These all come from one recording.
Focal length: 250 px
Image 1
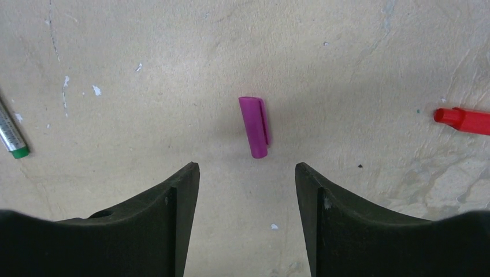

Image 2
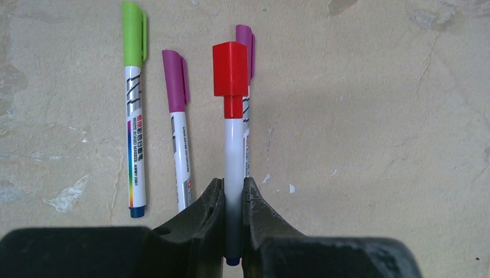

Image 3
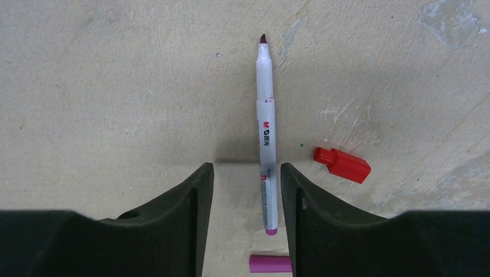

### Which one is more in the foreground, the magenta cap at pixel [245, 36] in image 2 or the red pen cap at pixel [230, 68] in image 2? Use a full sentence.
Of the magenta cap at pixel [245, 36] in image 2 and the red pen cap at pixel [230, 68] in image 2, the shallower in depth is the red pen cap.

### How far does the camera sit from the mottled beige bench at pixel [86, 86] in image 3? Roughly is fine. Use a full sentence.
The distance from the camera to the mottled beige bench at pixel [86, 86] in image 3 is 0.13 m.

